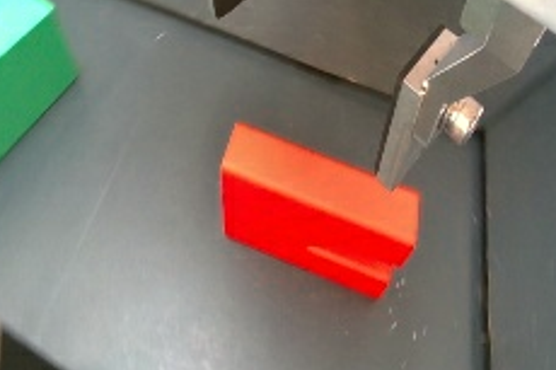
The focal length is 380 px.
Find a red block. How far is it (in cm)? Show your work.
Pixel: (329, 218)
Edge pixels: (223, 178), (412, 251)
Size in the image = sqrt((412 - 223)**2 + (251 - 178)**2) = 203 px
Actual size ~ 9.9 cm
Depth = focal length * actual size / size in the image = 380 * 9.9 / 203 = 18.5 cm
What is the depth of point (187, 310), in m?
0.218
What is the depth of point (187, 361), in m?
0.207
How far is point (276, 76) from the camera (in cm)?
30.4
